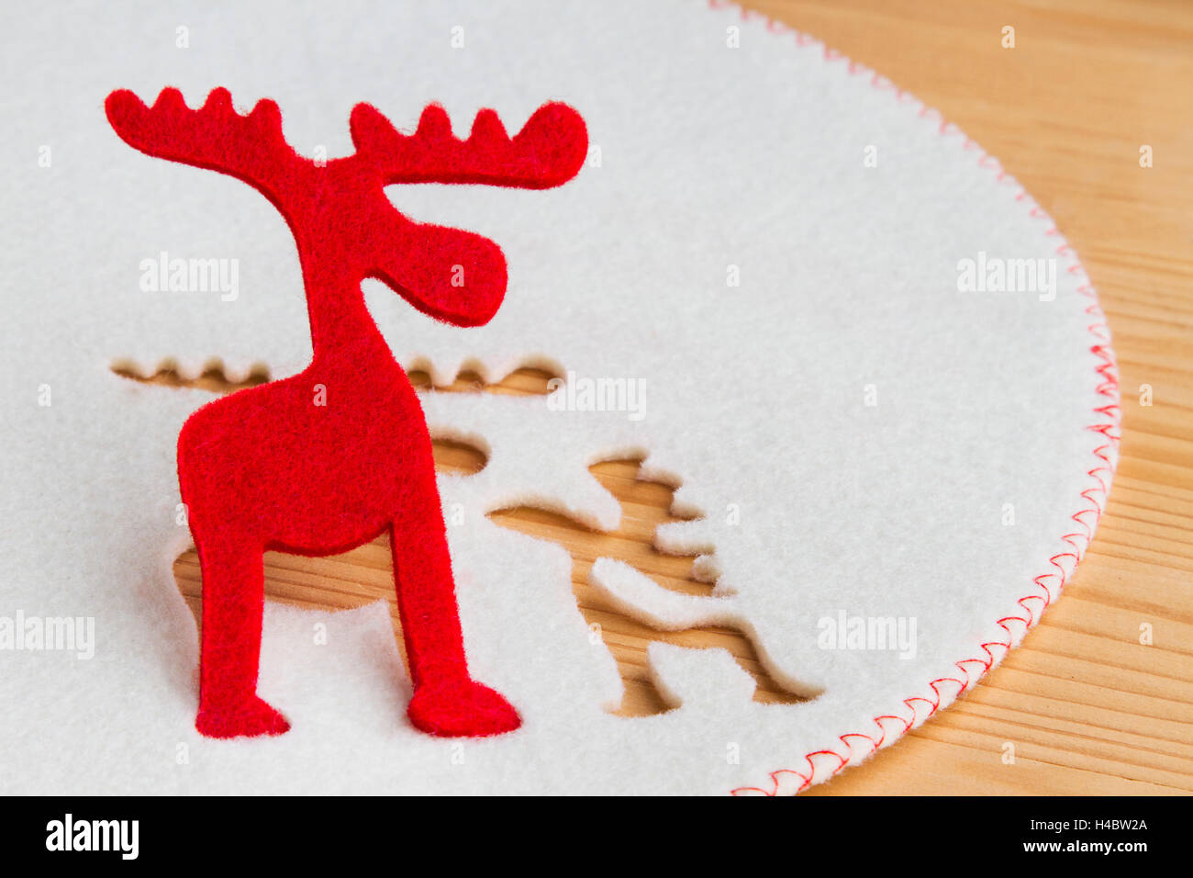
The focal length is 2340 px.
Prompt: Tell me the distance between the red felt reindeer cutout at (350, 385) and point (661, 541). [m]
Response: 0.086 m.

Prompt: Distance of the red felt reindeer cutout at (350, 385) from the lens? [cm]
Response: 43.4 cm.

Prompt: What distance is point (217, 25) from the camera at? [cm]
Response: 62.9 cm.

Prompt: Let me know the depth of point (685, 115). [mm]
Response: 612 mm.

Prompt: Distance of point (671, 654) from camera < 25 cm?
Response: No.

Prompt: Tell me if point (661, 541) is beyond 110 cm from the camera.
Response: No.

